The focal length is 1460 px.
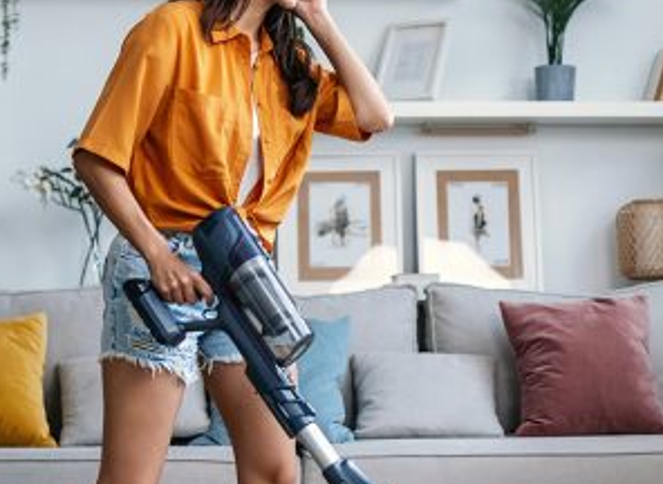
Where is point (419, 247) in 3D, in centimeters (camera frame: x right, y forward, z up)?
(27, 455, -2)

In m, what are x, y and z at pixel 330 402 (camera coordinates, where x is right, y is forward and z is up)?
(0.00, 3.75, -0.41)

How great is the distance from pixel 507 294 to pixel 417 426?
23.6 inches

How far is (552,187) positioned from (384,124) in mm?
2232

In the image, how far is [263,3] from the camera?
2388 millimetres

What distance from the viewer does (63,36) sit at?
457 cm

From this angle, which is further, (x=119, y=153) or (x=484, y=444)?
(x=484, y=444)

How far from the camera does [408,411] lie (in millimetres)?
3791

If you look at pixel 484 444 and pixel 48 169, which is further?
pixel 48 169

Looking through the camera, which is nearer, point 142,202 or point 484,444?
point 142,202

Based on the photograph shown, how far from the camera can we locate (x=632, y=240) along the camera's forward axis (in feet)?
14.8

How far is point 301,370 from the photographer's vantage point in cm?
375

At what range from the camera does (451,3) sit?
4.68m

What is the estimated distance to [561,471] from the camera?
3.47 m

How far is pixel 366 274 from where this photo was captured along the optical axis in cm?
450

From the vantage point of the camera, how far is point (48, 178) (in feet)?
14.4

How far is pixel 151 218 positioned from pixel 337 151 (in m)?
2.27

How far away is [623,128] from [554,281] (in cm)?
53

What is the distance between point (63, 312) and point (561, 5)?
70.6 inches

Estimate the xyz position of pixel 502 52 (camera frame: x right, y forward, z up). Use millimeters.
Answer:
(542, 4705, 598)

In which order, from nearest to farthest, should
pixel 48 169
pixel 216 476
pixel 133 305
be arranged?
pixel 133 305, pixel 216 476, pixel 48 169

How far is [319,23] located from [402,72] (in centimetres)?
221

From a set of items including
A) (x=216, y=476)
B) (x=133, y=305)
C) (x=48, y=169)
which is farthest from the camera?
(x=48, y=169)
